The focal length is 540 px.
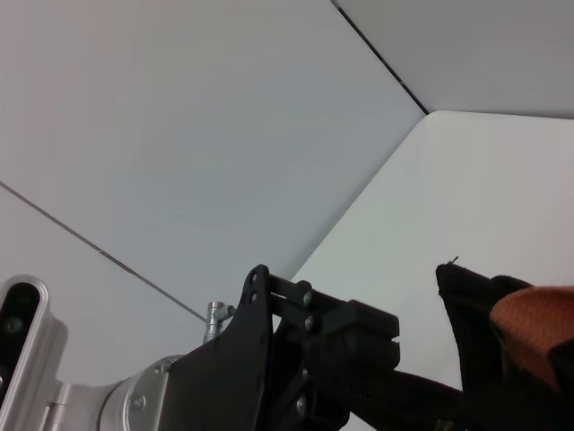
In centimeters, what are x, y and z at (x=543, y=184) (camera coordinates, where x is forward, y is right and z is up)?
(52.1, 23.7, 3.1)

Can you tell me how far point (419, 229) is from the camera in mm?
609

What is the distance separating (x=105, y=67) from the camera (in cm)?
55.8

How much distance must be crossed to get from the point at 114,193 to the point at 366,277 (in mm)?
296

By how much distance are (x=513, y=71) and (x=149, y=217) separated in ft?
1.37

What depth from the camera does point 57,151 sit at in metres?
0.56

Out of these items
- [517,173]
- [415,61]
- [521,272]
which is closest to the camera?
[521,272]

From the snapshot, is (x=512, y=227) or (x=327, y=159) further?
(x=327, y=159)

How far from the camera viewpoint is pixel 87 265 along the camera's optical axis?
605 millimetres

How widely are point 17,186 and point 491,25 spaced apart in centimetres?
48.5

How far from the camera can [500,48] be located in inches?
20.74

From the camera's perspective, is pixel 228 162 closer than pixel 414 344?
No

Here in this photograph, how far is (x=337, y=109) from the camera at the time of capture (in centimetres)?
68.6

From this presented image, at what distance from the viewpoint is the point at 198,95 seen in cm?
60.6

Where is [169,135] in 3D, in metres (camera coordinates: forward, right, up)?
(0.605, -0.137, 0.091)

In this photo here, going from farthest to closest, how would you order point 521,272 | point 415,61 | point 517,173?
point 415,61
point 517,173
point 521,272

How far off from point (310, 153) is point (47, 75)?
1.009 ft

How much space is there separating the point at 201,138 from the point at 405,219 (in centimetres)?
25.5

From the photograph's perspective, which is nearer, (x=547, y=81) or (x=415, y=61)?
(x=547, y=81)

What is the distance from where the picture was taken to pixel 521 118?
1.986ft

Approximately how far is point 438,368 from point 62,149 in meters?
0.42

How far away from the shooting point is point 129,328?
647 millimetres

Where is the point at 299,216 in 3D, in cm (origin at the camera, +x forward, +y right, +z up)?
(70.6, 0.8, 0.0)
